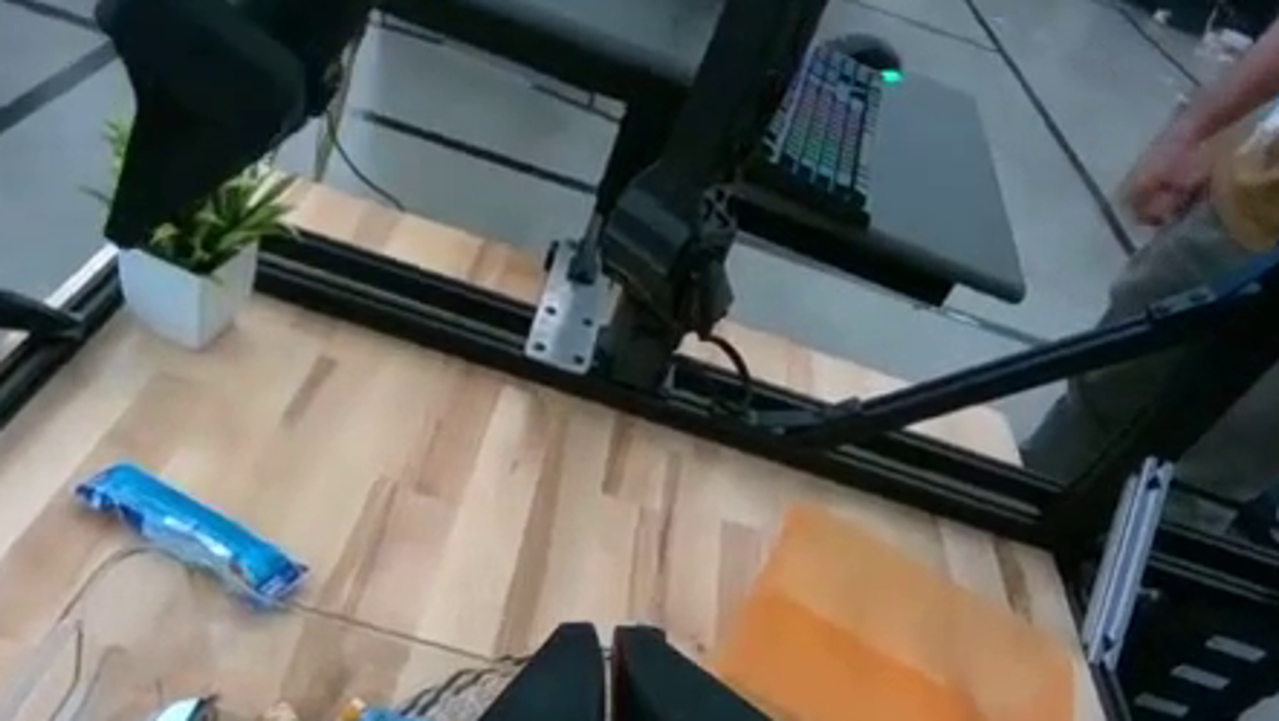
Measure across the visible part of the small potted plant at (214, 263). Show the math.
Physical size ≈ 11.9 cm
Edge pixels: (138, 316), (284, 217)
Size in pixels = √((284 - 138)² + (316 - 217)²) = 176 px
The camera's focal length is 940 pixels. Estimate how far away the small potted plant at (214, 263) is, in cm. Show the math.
Depth = focal length × physical size / size in pixels = 940 × 11.9 / 176 = 63.6 cm
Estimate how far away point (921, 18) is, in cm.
447.2
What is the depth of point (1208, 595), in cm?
71.5
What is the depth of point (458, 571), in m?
0.563
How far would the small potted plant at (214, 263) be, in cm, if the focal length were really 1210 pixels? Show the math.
Depth = focal length × physical size / size in pixels = 1210 × 11.9 / 176 = 81.8 cm
